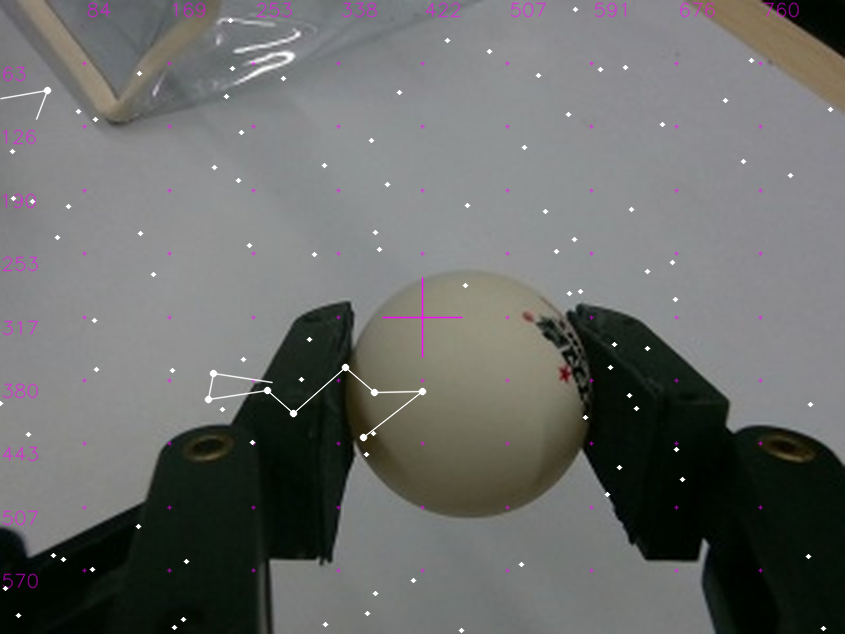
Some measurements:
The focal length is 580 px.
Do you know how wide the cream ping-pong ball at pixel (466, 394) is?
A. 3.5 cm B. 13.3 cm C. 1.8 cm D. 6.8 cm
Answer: A. 3.5 cm
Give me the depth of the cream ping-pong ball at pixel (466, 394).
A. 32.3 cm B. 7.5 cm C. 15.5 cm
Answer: B. 7.5 cm
